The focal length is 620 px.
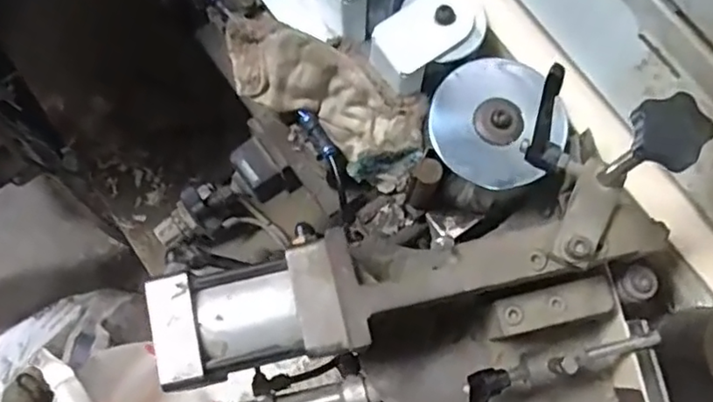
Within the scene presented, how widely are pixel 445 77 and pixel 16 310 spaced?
1.237m

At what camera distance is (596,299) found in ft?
1.343

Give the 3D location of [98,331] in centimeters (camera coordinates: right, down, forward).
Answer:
(-46.2, 23.4, 110.8)

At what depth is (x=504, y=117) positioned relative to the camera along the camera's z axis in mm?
433

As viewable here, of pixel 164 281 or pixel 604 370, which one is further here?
pixel 604 370

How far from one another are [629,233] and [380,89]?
212mm

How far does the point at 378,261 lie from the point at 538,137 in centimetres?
16.1

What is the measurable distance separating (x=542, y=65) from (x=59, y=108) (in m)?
0.672

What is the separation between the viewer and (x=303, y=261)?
405 millimetres

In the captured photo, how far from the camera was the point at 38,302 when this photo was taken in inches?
53.15

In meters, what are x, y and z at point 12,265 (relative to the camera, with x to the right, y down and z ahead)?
(-0.735, 0.139, 1.329)

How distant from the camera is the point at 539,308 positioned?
411mm

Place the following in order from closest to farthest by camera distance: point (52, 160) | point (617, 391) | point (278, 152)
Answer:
point (617, 391) → point (278, 152) → point (52, 160)

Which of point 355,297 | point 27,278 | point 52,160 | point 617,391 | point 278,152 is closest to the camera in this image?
point 355,297

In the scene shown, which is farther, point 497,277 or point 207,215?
point 207,215

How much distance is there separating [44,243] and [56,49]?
0.581 m

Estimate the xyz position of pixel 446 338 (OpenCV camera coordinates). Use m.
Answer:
(0.068, 0.103, 0.461)

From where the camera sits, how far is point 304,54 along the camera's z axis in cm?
48.3

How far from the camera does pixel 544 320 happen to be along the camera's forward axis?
40.7cm

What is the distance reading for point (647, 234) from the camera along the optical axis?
0.385m

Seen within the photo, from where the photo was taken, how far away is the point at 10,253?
1.332 m

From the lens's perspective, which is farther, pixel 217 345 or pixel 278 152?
pixel 278 152

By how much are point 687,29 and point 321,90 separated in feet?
0.861
